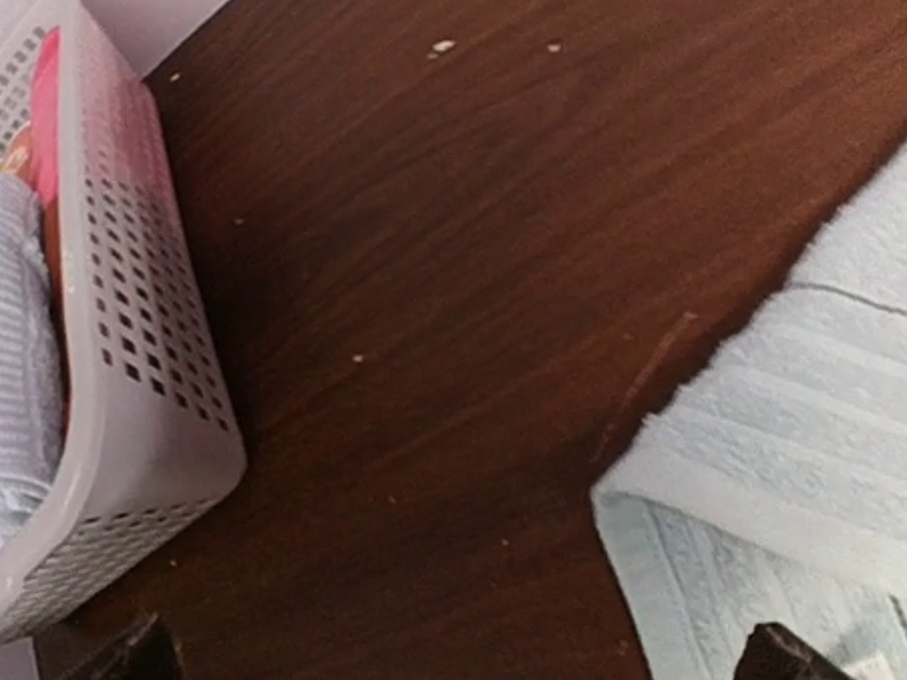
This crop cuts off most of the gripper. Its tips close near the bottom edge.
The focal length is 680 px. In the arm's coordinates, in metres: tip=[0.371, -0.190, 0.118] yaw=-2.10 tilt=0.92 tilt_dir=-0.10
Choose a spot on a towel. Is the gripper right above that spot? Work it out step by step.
Towel: pixel (859, 483)
Spot straight below the gripper: (629, 626)
Offset right in the image: about 0.069 m
Offset up in the image: about 0.033 m
Image right, in the arm's axes = (cos(yaw), sin(yaw)) = (cos(-2.10), sin(-2.10)) = (-0.505, -0.863)
Image up, in the arm's axes = (-sin(yaw), cos(yaw)) = (0.863, -0.505)
Move = offset right * image right + offset up * image up = 0.069 * (-0.505, -0.863) + 0.033 * (0.863, -0.505) = (-0.006, -0.076) m
New position = tip + move = (0.371, -0.190) + (-0.006, -0.076) = (0.365, -0.266) m
Length of the move = sqrt((-0.006)^2 + (-0.076)^2) = 0.076 m
Lined up (within 0.02 m)? 0.076 >= 0.02, so no
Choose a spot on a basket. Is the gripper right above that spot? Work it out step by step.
Basket: pixel (153, 453)
Spot straight below the gripper: (629, 626)
Offset right in the image: about -0.129 m
Offset up in the image: about 0.051 m
Image right, in the arm's axes = (cos(yaw), sin(yaw)) = (cos(-2.10), sin(-2.10)) = (-0.505, -0.863)
Image up, in the arm's axes = (-sin(yaw), cos(yaw)) = (0.863, -0.505)
Move = offset right * image right + offset up * image up = -0.129 * (-0.505, -0.863) + 0.051 * (0.863, -0.505) = (0.109, 0.086) m
New position = tip + move = (0.371, -0.190) + (0.109, 0.086) = (0.480, -0.104) m
Length of the move = sqrt(0.109^2 + 0.086^2) = 0.139 m
Lined up (within 0.02 m)? 0.139 >= 0.02, so no
